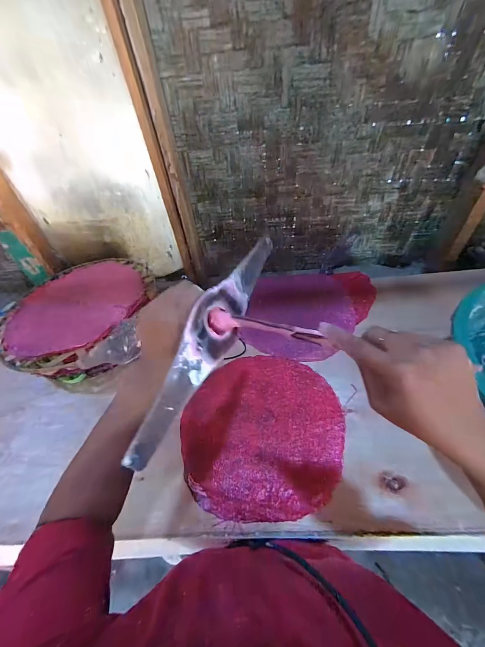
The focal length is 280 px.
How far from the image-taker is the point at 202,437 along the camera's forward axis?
603 mm

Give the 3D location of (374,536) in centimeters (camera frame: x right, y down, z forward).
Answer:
(21.8, 35.1, 47.1)

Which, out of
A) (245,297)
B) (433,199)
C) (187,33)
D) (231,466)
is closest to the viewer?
(245,297)

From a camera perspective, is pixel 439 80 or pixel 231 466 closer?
pixel 231 466

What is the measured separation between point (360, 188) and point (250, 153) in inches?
13.93

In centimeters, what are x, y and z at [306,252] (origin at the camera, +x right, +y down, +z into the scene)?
(23.7, -26.3, 105.9)

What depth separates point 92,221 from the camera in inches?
36.65

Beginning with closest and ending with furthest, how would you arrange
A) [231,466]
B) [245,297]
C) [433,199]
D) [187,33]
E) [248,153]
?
[245,297] → [231,466] → [187,33] → [248,153] → [433,199]

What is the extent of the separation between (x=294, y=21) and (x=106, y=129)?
1.648ft

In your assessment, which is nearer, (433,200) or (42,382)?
(42,382)

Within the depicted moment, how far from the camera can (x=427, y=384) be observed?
22.9 cm

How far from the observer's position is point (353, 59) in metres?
0.65

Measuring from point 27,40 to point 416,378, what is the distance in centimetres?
98.8

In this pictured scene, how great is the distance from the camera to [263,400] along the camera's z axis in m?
0.64

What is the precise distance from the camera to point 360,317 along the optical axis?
0.78m

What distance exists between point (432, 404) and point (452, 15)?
0.84m

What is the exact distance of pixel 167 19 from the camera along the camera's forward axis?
60.8 centimetres

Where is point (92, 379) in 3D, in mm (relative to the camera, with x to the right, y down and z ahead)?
(-377, 141, 716)

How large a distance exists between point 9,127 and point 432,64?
1.05 meters

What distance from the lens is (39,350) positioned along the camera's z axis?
67.4 cm

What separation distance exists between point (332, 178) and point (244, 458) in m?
0.81

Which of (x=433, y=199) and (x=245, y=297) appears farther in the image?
(x=433, y=199)

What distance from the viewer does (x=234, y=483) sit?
53.6 cm
